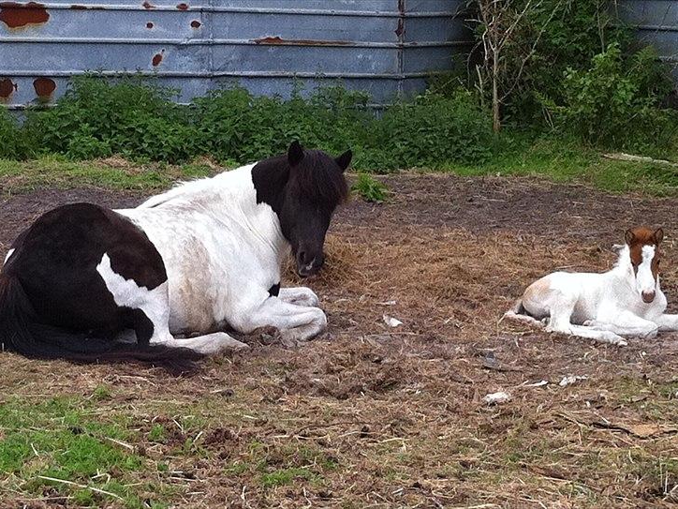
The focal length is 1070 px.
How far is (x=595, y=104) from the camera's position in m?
13.1

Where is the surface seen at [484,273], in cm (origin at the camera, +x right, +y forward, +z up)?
(109, 802, -14)

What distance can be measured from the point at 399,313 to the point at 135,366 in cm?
212

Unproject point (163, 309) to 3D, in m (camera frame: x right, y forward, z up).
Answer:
(-0.95, 5.77, -0.30)

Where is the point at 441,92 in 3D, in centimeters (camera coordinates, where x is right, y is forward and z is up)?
(139, 1453, 220)

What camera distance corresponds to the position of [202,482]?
12.9 feet

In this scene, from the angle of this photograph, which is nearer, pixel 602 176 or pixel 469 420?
pixel 469 420

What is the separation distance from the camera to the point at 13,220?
8969 mm

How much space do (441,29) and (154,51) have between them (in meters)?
4.06

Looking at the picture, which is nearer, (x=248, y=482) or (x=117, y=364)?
(x=248, y=482)

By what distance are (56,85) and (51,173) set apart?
2.27 meters

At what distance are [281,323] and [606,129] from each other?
832 centimetres

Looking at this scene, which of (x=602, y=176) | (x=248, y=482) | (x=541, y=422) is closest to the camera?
(x=248, y=482)

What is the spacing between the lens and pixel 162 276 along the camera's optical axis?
19.0 feet

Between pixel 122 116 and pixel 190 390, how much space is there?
25.2 feet

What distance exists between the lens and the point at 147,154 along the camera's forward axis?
12.1 metres

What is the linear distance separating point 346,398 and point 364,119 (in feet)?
29.2

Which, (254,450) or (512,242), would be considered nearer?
(254,450)

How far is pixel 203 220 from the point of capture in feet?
20.7

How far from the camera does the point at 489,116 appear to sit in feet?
46.1

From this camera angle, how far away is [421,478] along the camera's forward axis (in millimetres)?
4047

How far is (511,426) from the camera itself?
15.3 ft

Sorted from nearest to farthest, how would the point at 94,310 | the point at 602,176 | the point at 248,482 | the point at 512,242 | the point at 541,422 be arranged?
the point at 248,482, the point at 541,422, the point at 94,310, the point at 512,242, the point at 602,176
